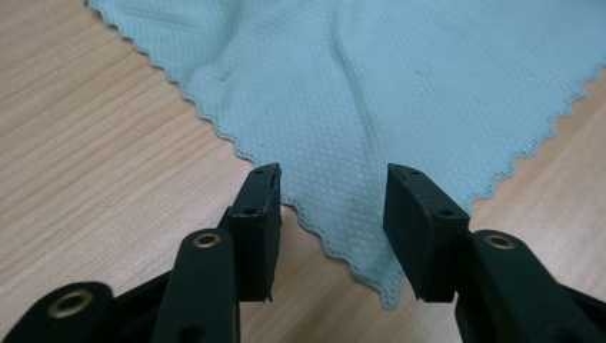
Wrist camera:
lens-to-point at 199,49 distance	15.4 centimeters
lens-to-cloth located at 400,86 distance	14.0 centimeters
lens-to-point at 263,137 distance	13.0 centimeters
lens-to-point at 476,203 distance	11.4 centimeters
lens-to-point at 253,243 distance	7.1 centimeters
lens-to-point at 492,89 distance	13.7 centimeters
